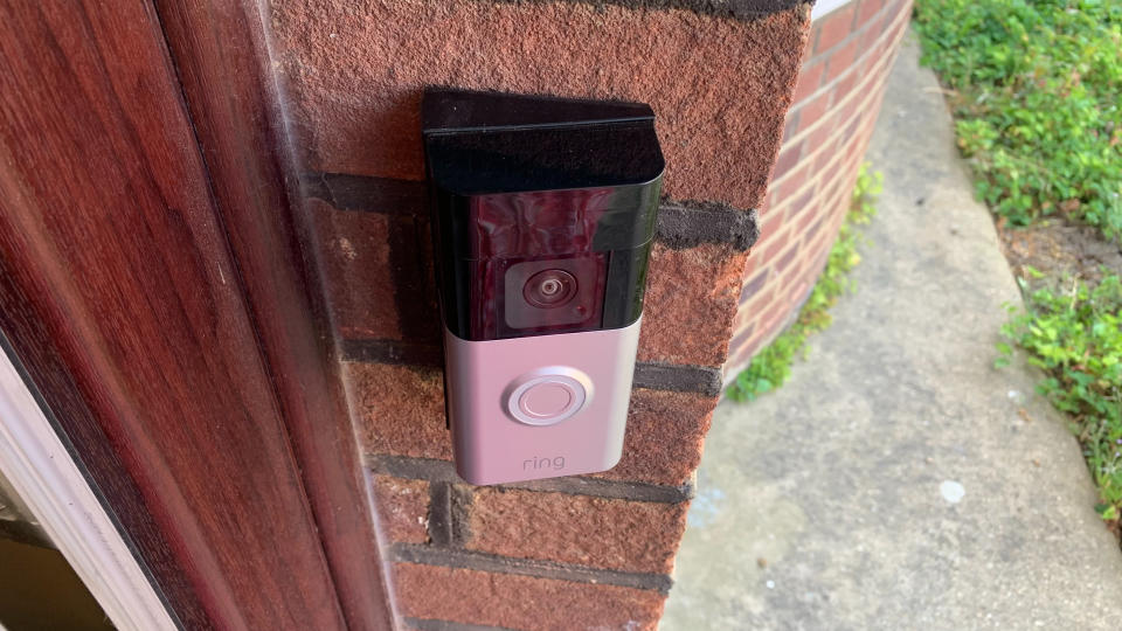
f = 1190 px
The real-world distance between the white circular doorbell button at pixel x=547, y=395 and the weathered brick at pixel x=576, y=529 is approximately 12.1 cm.
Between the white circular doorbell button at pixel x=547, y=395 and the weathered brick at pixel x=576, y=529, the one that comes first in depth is the white circular doorbell button.
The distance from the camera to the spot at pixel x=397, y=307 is 40.1 cm.
